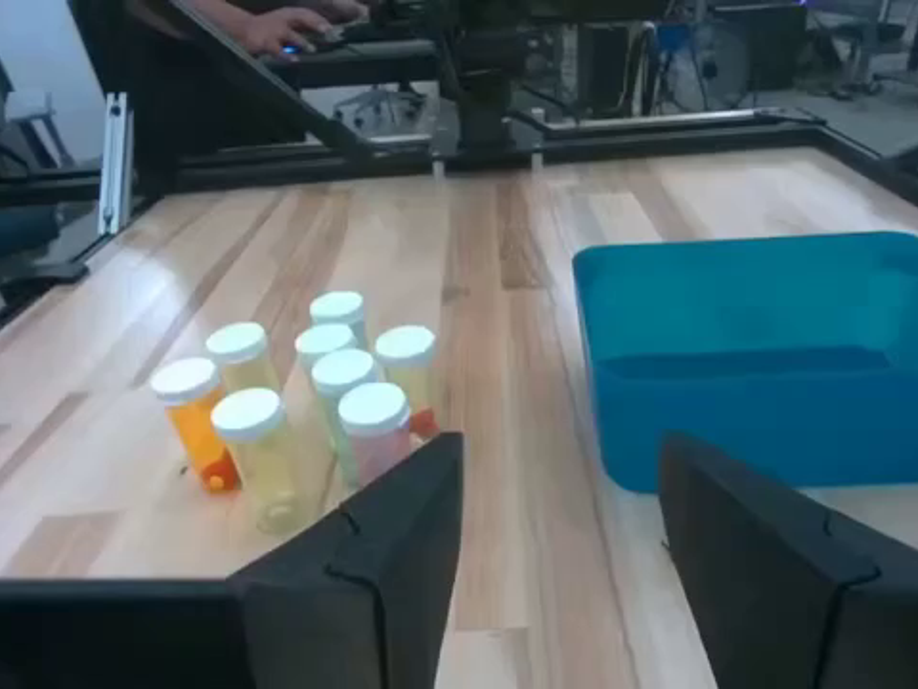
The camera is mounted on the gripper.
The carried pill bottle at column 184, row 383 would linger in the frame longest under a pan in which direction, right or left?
left
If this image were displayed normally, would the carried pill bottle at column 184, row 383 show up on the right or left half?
left
